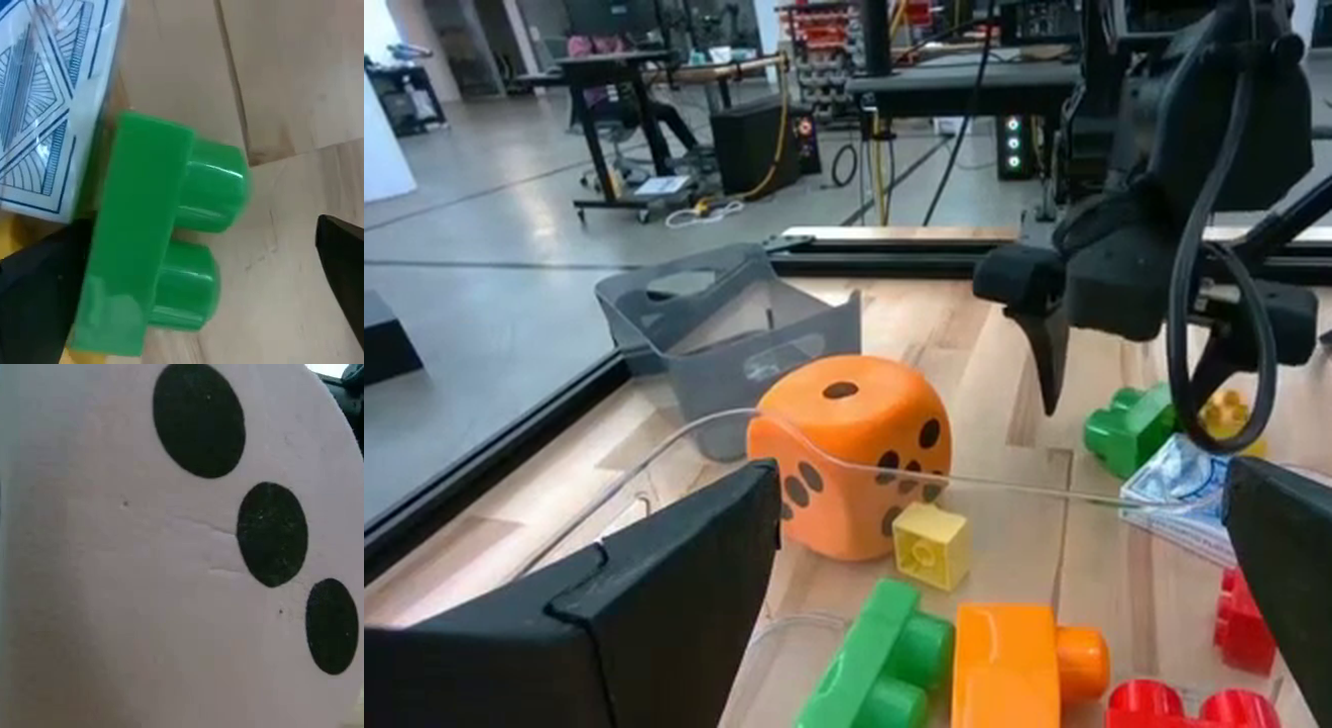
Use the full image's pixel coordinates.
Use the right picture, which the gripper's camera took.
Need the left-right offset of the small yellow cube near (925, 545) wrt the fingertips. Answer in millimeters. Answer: Left 21 mm
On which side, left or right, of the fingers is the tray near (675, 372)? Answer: Left
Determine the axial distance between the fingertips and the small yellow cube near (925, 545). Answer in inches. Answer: 6.5 in
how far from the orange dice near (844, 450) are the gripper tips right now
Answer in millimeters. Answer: 203 mm
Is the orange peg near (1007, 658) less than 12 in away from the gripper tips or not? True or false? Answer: True
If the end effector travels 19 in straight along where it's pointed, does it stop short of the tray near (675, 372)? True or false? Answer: False
